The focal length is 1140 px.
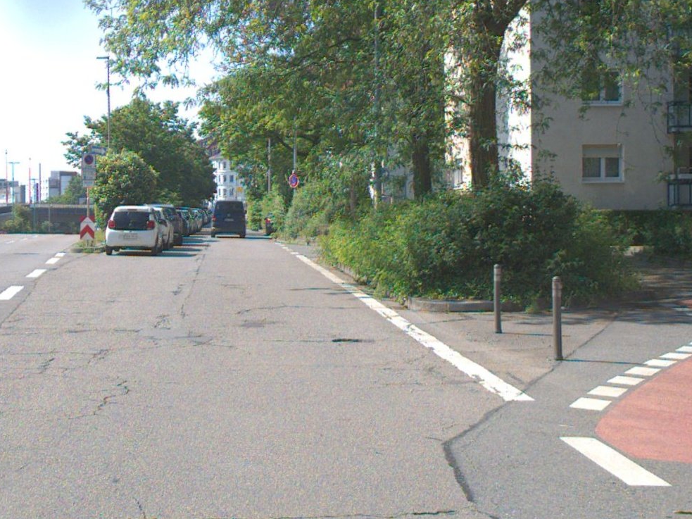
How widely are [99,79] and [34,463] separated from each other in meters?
16.2

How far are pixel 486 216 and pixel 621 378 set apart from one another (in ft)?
26.2

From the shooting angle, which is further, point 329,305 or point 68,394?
point 329,305

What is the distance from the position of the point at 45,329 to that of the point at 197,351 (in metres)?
2.88

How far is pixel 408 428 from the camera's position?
7.83m

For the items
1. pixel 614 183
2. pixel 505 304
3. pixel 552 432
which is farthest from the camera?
pixel 614 183

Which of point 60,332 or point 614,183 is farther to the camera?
point 614,183

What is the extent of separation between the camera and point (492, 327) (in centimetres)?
1464

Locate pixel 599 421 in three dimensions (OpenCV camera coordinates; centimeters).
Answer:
(179, 109, 834)

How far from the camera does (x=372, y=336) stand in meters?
13.4

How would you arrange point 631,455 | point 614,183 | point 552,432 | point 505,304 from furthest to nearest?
point 614,183
point 505,304
point 552,432
point 631,455

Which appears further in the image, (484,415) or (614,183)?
(614,183)

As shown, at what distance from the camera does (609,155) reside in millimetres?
43854

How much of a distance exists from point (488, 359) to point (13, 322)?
20.7ft

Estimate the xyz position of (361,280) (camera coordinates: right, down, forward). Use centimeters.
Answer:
(30, 41, 2325)

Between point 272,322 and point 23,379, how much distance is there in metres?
5.53

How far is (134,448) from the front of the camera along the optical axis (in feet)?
22.9

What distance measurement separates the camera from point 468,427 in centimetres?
797

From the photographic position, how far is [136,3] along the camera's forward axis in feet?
62.0

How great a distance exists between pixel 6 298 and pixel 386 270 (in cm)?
608

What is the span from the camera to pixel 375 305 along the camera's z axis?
17271 mm

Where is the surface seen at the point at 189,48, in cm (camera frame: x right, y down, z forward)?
(-280, -358, 2004)

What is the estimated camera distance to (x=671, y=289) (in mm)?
20474
